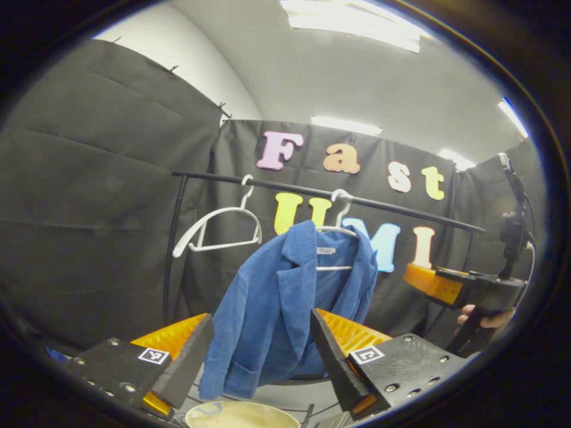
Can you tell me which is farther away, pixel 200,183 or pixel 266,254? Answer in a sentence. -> Pixel 200,183 is the more distant one.
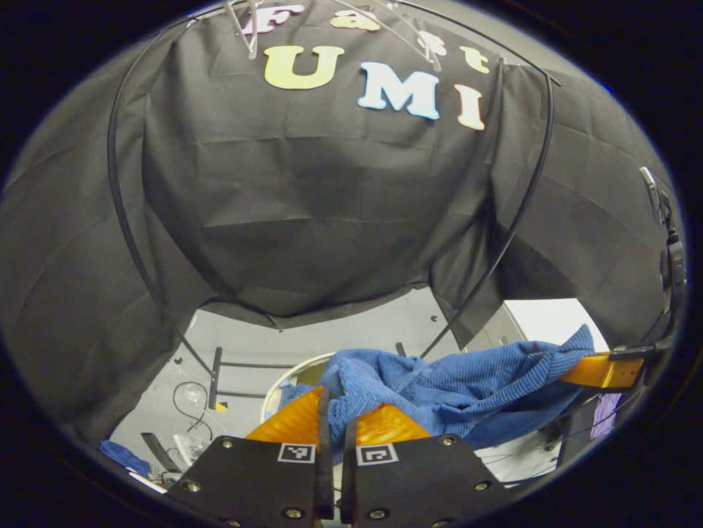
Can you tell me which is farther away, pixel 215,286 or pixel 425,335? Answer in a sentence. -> Pixel 425,335 is the more distant one.
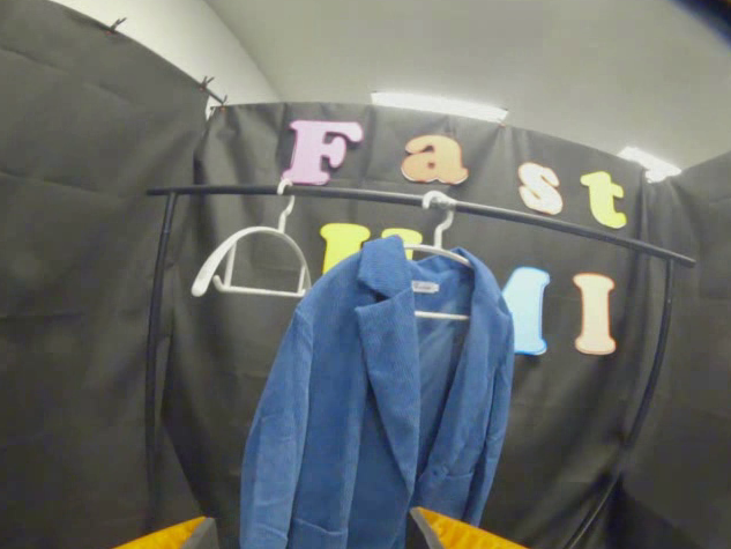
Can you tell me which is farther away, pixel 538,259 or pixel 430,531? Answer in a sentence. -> Pixel 538,259 is the more distant one.
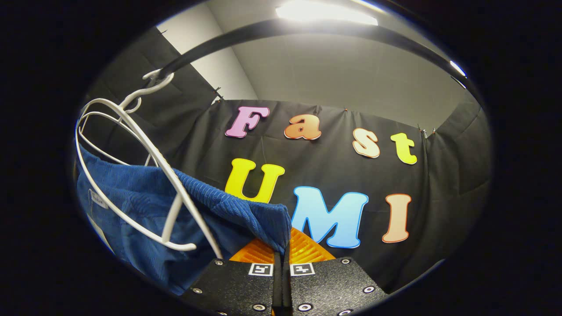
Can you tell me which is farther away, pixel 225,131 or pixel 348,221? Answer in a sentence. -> Pixel 225,131 is the more distant one.
